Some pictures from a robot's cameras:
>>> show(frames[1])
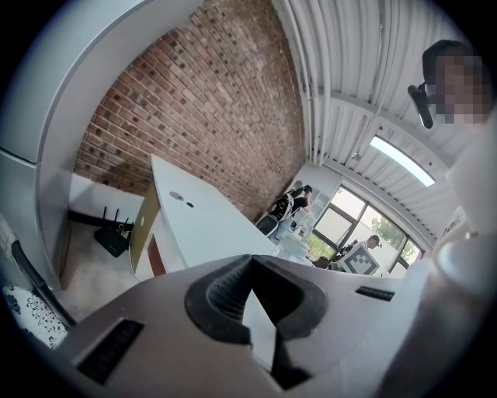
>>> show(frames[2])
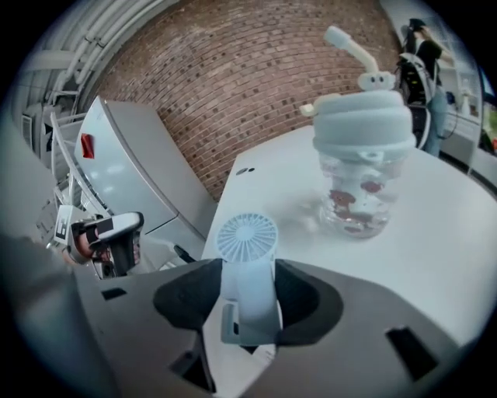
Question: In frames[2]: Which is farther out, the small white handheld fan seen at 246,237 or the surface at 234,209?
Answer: Checking the small white handheld fan seen at 246,237 against the surface at 234,209, the farther from the camera turns out to be the surface at 234,209.

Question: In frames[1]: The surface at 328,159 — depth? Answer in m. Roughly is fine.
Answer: In camera coordinates, the surface at 328,159 has a depth of 2.8 m.

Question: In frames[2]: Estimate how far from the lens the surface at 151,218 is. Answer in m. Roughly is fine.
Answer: Along the camera's viewing axis, the surface at 151,218 is 0.6 m out.

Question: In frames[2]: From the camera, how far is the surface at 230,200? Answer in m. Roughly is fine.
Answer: The depth of the surface at 230,200 is 0.3 m.

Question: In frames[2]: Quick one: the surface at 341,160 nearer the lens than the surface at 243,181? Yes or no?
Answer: yes

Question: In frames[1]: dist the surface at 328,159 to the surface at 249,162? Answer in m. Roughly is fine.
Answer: The 3D distance between the surface at 328,159 and the surface at 249,162 comes to 2.6 m.

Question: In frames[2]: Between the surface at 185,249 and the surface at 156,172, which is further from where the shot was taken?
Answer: As for the surface at 156,172 and the surface at 185,249, the farther away is the surface at 185,249.

